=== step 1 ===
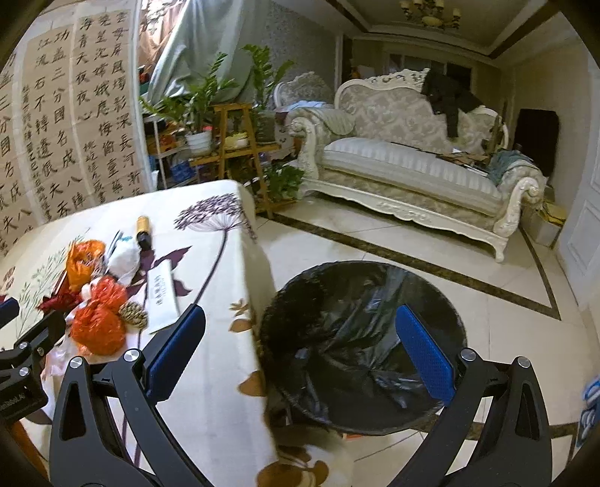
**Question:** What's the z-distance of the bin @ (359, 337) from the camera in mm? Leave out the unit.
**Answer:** 319

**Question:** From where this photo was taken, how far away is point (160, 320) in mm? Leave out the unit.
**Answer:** 174

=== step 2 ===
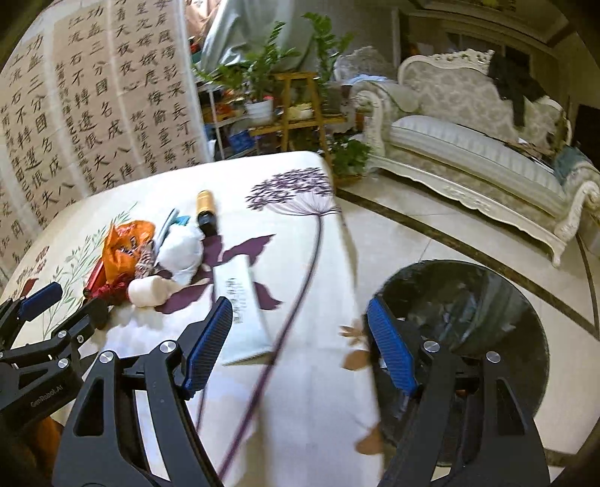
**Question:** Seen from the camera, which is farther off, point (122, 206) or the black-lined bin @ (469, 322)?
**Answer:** point (122, 206)

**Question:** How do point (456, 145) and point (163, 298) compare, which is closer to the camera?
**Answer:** point (163, 298)

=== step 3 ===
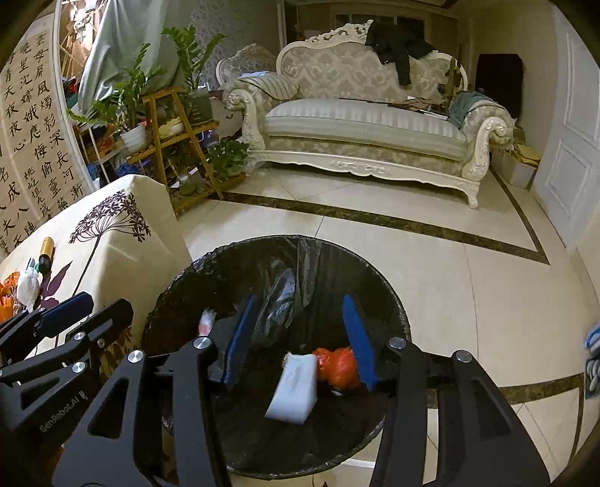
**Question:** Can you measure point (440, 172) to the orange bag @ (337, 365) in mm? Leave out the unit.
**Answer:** 1360

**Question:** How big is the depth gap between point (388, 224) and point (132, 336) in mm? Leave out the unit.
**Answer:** 959

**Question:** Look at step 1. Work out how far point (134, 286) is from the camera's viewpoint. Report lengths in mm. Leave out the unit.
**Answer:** 212

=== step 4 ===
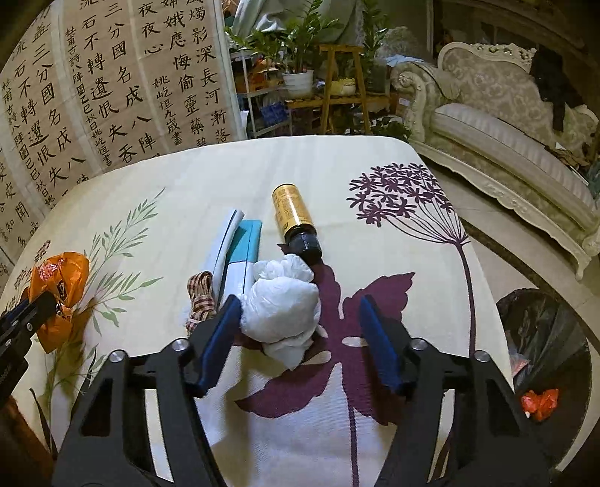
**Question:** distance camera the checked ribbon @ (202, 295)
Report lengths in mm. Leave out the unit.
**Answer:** 127

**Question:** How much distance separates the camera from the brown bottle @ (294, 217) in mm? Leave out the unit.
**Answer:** 162

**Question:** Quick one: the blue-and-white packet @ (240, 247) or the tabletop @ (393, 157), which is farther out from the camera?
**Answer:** tabletop

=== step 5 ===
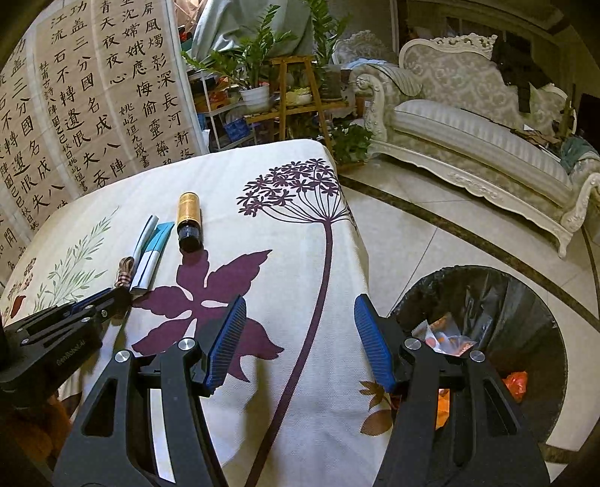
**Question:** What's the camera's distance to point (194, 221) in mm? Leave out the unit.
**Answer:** 194

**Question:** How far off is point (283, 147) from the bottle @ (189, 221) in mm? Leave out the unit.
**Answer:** 196

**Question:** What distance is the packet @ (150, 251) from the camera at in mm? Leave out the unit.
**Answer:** 184

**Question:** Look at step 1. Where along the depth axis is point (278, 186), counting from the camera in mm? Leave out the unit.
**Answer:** 1456

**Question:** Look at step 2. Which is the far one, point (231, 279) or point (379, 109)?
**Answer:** point (379, 109)

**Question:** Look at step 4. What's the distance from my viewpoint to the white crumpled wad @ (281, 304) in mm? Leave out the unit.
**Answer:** 103

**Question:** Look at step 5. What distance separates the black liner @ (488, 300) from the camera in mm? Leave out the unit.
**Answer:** 218

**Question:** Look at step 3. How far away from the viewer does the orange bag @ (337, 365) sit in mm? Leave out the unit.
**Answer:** 213

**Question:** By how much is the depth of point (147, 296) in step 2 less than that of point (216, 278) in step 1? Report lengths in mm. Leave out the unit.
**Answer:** 69

